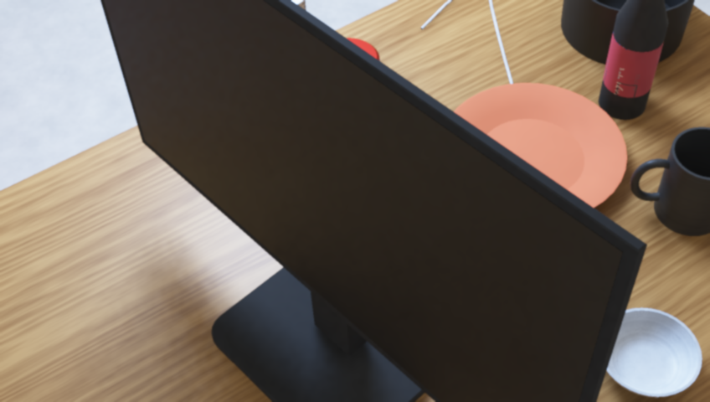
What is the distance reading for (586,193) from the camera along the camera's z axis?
1.172 meters

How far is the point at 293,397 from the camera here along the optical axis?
1.019 metres

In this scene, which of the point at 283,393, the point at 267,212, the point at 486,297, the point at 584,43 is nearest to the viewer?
the point at 486,297

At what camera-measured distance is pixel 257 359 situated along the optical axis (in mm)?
1049

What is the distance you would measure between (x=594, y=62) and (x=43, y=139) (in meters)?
1.262

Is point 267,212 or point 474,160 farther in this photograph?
point 267,212

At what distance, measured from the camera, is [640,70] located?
1194mm

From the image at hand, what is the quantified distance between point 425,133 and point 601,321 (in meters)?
0.164

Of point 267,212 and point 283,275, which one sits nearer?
point 267,212

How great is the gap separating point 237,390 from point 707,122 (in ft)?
2.211

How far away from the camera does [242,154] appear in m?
0.921

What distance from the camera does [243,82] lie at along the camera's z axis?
82.8 centimetres

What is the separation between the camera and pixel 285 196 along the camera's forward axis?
90.1 cm

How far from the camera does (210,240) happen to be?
3.814ft

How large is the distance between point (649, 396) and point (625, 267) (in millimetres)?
464

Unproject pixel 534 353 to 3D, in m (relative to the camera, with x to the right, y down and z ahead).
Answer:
(0.129, 0.110, 0.716)

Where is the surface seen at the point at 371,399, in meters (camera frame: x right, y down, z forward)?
(0.017, 0.203, 1.014)
